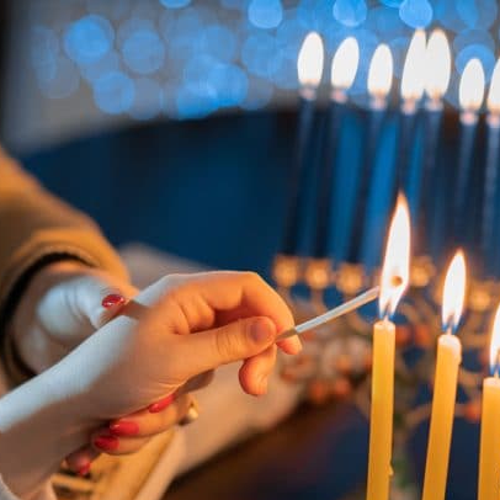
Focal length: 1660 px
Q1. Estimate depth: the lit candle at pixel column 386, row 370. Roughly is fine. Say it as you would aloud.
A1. sixty centimetres

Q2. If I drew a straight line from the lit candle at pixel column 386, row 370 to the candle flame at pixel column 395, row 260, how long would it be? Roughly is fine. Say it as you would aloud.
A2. five centimetres

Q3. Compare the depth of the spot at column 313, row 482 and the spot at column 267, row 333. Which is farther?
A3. the spot at column 313, row 482

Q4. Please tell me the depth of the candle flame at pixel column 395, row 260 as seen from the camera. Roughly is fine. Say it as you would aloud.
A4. sixty-three centimetres

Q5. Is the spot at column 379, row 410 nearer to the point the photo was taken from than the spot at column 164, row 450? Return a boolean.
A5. true

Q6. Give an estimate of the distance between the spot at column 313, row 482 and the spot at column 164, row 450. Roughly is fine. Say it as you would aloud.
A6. eleven centimetres

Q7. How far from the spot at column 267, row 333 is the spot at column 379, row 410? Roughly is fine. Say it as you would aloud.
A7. seven centimetres

